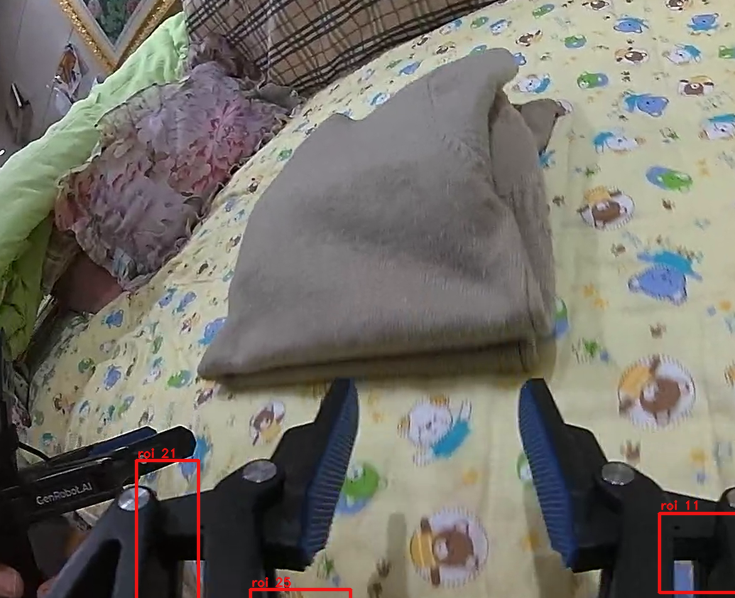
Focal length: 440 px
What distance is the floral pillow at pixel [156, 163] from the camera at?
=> 0.599 m.
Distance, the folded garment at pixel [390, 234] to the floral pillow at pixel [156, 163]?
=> 0.543 m.
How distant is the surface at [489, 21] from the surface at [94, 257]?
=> 0.642 m.
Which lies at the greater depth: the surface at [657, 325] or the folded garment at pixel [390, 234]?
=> The folded garment at pixel [390, 234].
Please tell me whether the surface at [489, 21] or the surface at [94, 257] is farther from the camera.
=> The surface at [94, 257].
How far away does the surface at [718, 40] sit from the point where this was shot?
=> 0.221 m.
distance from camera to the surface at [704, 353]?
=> 0.125 m.
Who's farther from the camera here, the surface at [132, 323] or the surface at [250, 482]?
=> The surface at [132, 323].
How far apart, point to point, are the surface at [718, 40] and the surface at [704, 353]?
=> 0.297 m.
